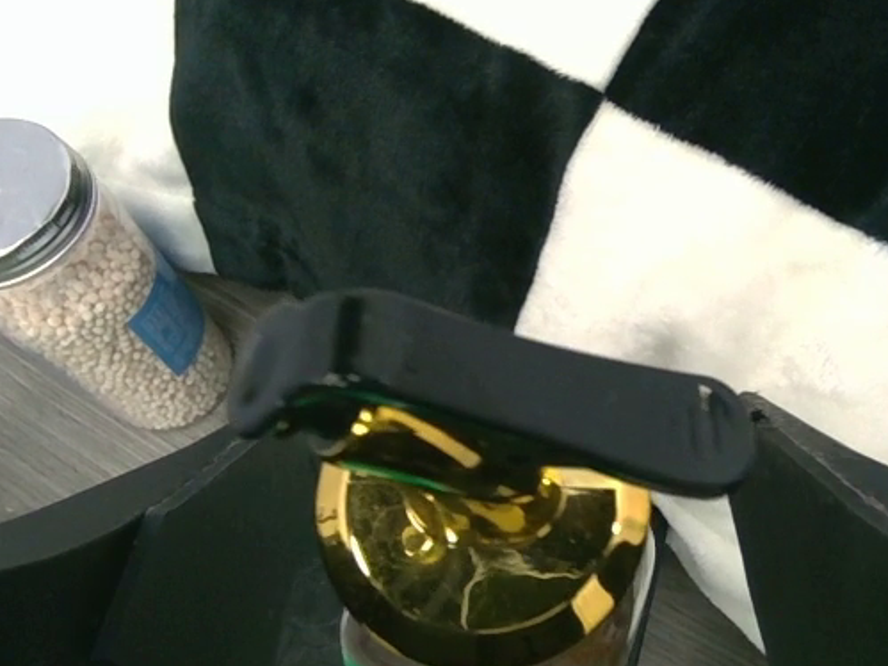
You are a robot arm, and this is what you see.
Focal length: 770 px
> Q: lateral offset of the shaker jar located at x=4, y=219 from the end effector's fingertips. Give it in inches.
left by 6.1 inches
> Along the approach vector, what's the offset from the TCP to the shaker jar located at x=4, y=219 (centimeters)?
8.8 centimeters
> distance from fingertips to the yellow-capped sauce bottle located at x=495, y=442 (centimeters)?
5.8 centimeters
